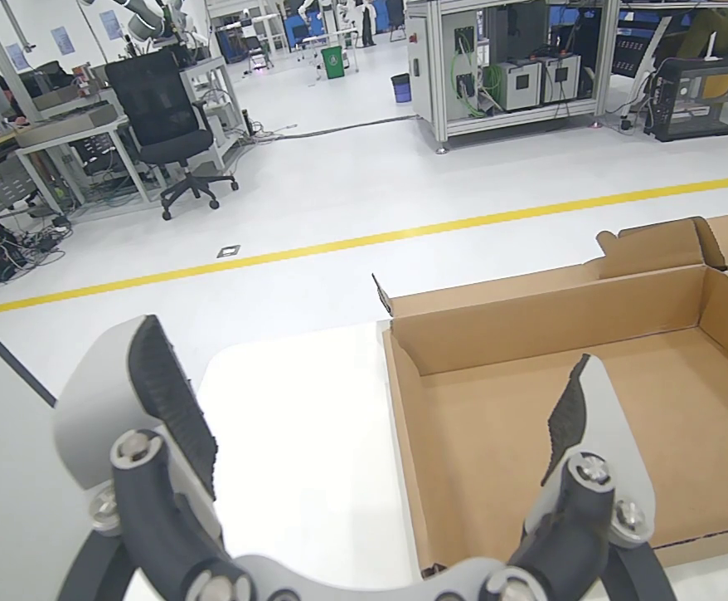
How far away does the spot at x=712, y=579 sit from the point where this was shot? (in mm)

216 millimetres

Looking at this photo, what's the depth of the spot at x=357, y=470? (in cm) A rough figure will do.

34 centimetres

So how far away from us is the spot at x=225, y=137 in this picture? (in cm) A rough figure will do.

396 centimetres

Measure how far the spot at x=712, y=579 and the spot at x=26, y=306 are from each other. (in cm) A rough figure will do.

310 centimetres

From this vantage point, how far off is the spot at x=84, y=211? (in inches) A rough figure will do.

140 inches

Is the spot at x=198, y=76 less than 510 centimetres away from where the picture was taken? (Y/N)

Y

